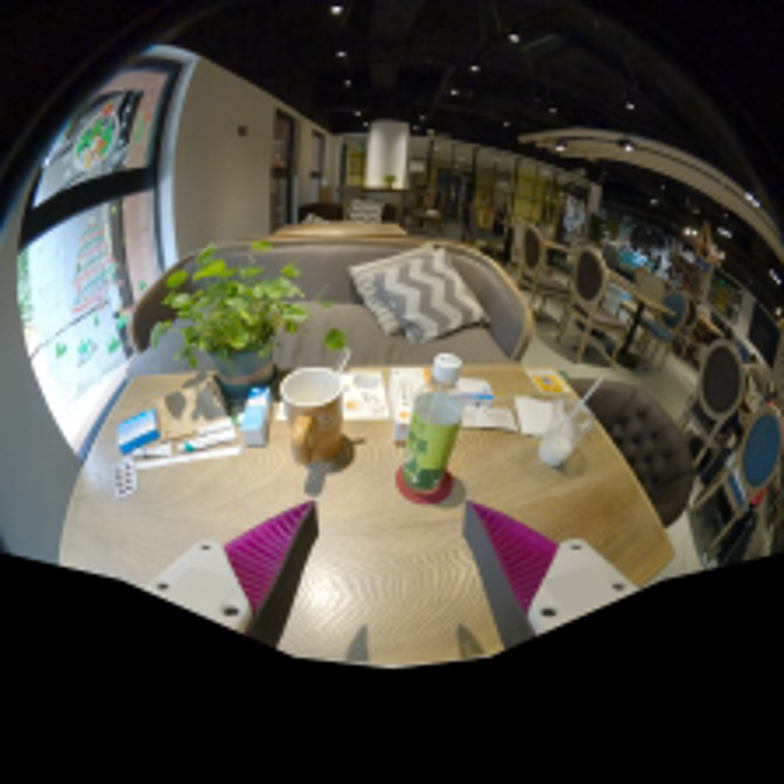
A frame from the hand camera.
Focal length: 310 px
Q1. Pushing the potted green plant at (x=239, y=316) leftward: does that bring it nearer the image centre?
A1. no

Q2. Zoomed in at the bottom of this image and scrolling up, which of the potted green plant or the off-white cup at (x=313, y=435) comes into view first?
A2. the off-white cup

